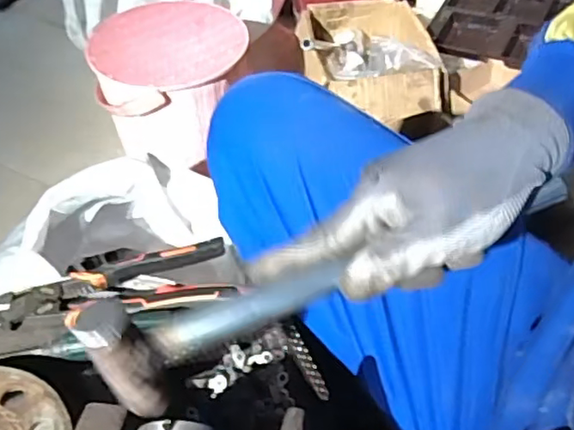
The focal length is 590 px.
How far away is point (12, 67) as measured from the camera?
1.314m

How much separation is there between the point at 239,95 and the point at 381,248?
0.228m

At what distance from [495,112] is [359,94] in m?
0.733

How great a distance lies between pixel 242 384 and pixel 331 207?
152 mm

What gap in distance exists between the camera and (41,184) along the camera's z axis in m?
1.087

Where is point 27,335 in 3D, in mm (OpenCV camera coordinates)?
(-208, 96, 501)

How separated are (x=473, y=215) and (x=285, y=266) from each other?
0.328 ft

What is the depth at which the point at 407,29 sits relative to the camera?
1253mm

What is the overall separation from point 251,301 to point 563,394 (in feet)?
0.533

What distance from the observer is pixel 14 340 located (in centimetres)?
49.7

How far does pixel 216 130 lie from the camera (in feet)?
1.575

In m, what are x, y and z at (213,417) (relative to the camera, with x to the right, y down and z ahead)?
(-0.052, 0.147, 0.448)

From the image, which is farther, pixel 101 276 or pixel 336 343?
pixel 101 276

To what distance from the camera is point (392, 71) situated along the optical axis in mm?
1055

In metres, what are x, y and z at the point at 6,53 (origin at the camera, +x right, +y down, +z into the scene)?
(-0.625, -0.366, 1.347)

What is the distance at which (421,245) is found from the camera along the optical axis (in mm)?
293

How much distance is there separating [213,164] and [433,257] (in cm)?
23.5

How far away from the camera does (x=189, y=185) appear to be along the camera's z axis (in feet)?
2.791

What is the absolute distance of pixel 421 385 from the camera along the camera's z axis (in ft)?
1.378
